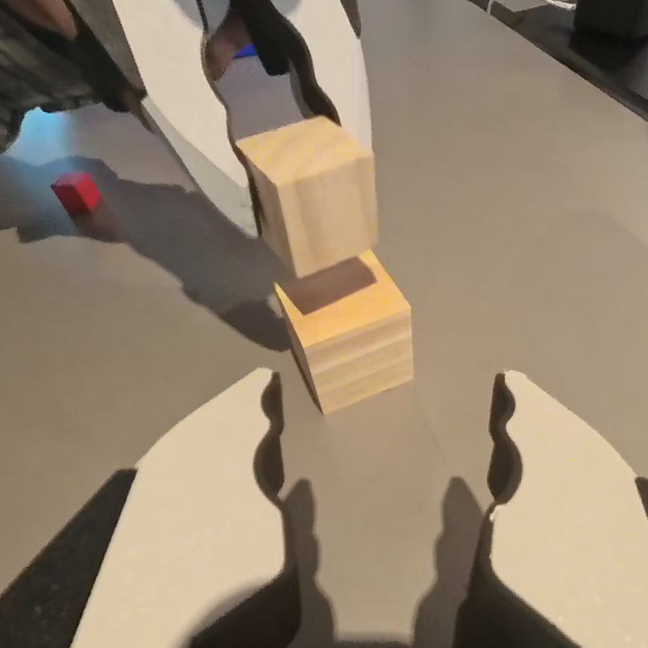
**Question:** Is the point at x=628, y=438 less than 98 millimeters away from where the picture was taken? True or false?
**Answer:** false

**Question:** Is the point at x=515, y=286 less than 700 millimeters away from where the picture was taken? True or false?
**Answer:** true

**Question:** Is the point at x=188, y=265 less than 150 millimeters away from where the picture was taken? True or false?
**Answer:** false

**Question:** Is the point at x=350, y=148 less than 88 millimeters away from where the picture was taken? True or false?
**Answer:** false

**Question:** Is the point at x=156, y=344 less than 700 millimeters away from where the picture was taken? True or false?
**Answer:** true

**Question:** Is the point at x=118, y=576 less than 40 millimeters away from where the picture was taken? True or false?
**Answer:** false

